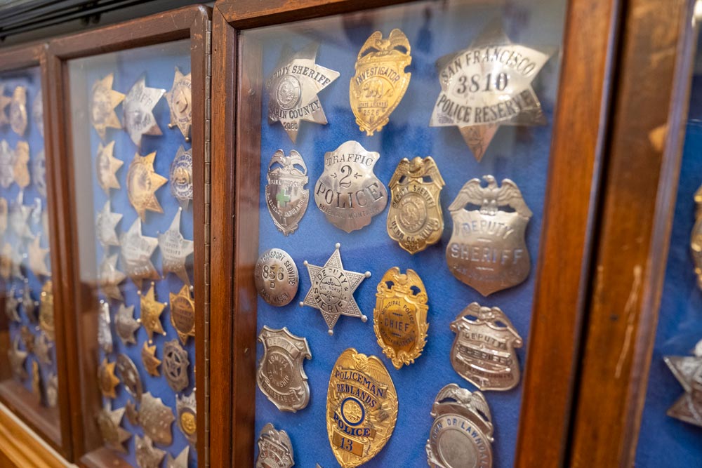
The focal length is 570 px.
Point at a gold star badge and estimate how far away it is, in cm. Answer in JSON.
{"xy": [144, 184], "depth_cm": 51.5}
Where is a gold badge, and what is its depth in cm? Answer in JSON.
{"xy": [380, 79], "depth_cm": 36.9}
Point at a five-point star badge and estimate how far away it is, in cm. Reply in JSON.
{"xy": [297, 89], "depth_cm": 40.6}
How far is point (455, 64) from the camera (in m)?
0.340
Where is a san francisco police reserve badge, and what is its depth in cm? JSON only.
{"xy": [488, 89], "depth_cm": 32.8}
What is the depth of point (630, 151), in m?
0.271
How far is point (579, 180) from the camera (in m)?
0.280
